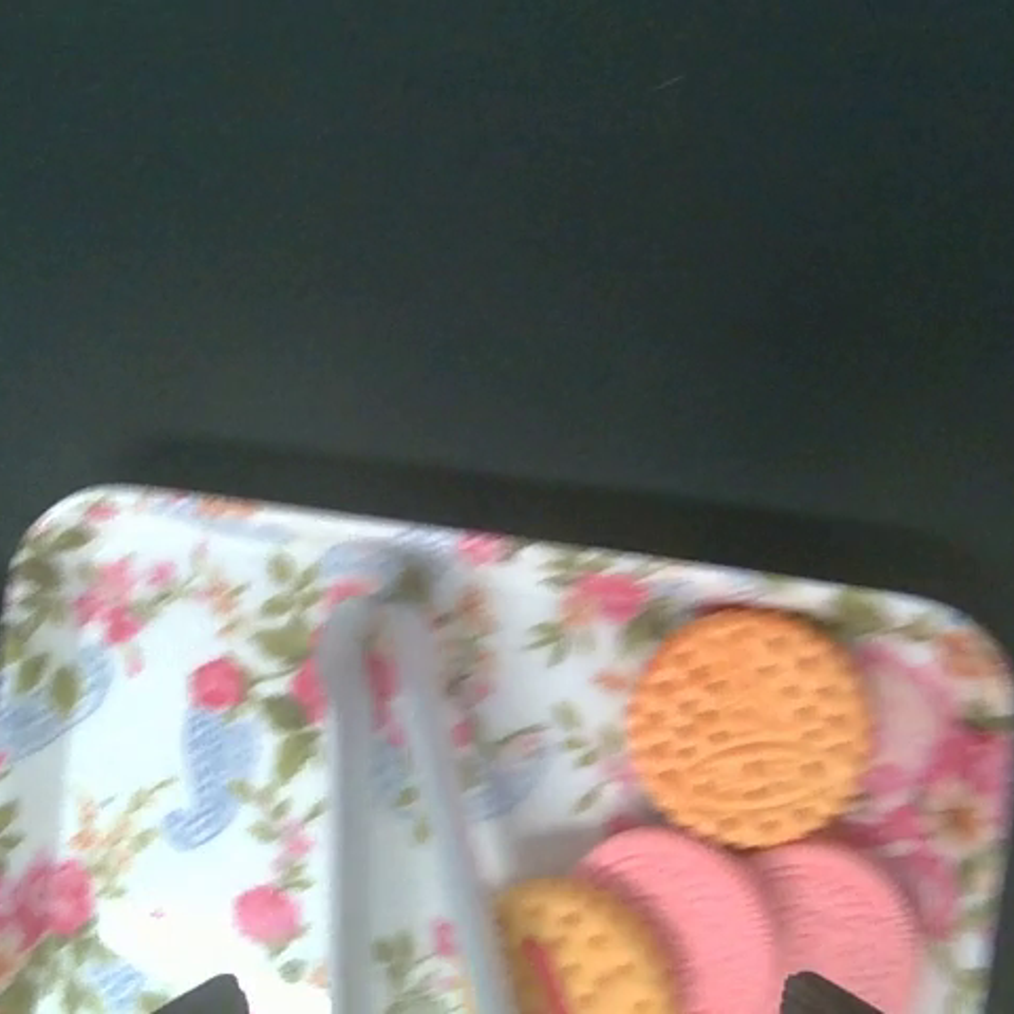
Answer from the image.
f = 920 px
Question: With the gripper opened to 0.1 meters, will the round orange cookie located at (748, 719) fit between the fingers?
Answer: Yep

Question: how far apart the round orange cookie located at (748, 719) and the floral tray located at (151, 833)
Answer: 0.139 meters

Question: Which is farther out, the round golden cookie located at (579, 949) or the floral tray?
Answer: The floral tray

